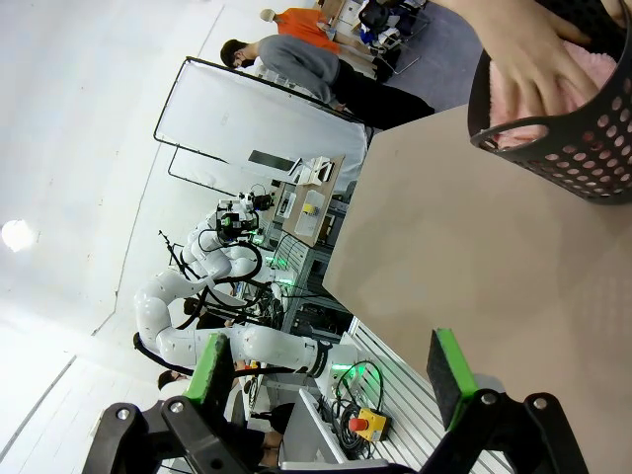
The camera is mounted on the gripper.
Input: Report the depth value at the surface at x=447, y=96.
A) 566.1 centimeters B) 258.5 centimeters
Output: B
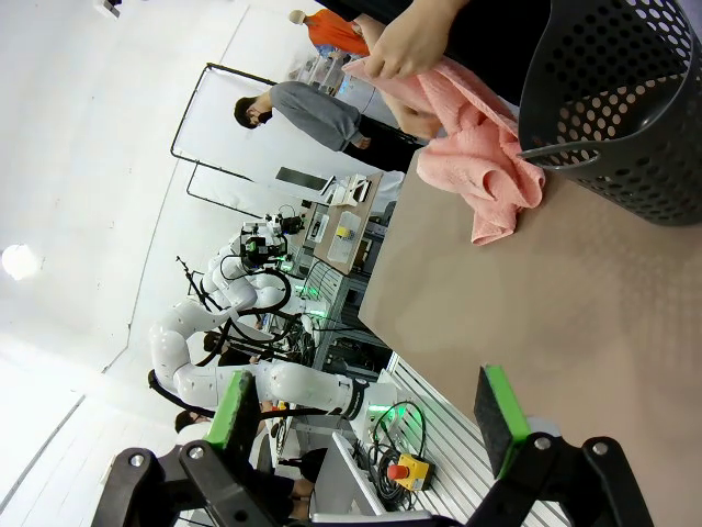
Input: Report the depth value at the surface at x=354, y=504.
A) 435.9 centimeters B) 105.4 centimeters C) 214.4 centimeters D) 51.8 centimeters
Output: B
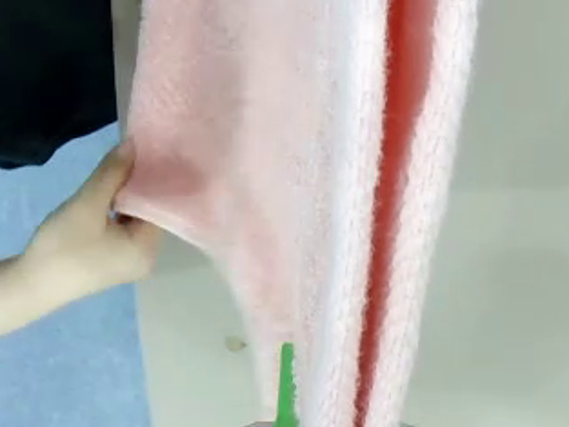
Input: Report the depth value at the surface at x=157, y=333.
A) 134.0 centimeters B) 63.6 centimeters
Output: B
